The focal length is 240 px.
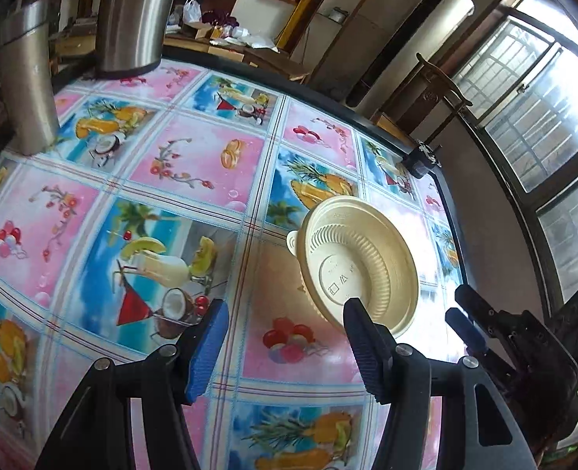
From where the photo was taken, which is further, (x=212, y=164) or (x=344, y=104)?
(x=344, y=104)

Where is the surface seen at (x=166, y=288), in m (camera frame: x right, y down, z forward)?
(-0.096, 0.041, 0.168)

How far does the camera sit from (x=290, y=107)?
0.37m

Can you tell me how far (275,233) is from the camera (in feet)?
0.77

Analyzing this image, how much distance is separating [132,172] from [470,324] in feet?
1.18

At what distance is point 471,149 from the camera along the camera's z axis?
3.349ft

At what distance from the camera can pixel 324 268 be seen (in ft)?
0.78

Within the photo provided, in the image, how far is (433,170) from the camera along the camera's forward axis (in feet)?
1.70

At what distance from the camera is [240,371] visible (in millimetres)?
161

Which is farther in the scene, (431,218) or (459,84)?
(459,84)

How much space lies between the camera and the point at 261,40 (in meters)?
1.47

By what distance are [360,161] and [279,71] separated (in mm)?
1117

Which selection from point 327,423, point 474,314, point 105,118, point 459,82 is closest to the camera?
point 474,314

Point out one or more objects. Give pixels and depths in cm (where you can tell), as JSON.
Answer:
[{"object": "slim steel flask", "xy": [26, 90]}, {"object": "wider steel thermos", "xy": [131, 27]}, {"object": "tablecloth", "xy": [188, 160], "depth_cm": 23.3}]

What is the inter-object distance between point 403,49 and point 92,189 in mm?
1932

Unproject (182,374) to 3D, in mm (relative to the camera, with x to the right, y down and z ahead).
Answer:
(-35, 46, 65)

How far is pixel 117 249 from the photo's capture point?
163mm

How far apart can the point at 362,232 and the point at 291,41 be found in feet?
6.83
